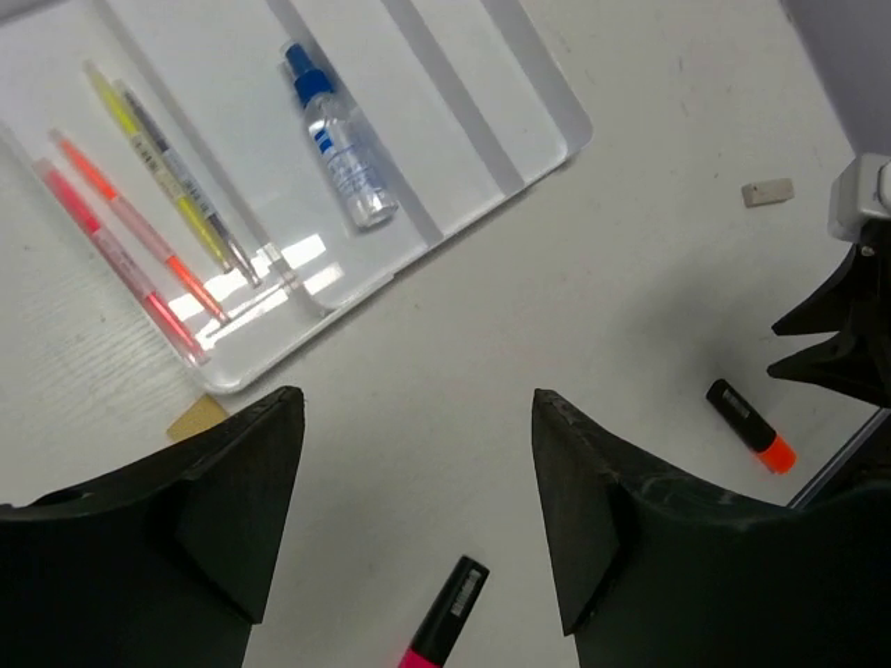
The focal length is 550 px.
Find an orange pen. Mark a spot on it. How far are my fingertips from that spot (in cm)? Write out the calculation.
Where the fingertips would meet: at (415, 400), depth ≈ 14.9 cm
Orange pen: at (134, 221), depth ≈ 33.8 cm
Ahead = object depth - fingertip depth = 33.8 - 14.9 = 18.9 cm
Right of the fingertips ≈ -18.2 cm
Down from the fingertips ≈ -9.0 cm
Distance = √(ahead² + right² + down²) = √(18.9² + (-18.2)² + (-9.0)²) = 27.7 cm
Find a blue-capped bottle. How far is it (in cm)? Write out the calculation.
Pixel: (348, 160)
Edges: (290, 48), (380, 223)
Size in the image = √((380 - 290)² + (223 - 48)²) = 197 px
Physical size ≈ 13.0 cm
Distance from the camera = focal length × physical size / size in the image = 550 × 13.0 / 197 = 36.3 cm
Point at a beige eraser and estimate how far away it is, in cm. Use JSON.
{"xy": [777, 191], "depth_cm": 53.3}
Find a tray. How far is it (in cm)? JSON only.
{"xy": [453, 86], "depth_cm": 42.6}
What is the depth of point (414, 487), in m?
0.394
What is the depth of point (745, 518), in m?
0.062
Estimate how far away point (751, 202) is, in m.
0.522
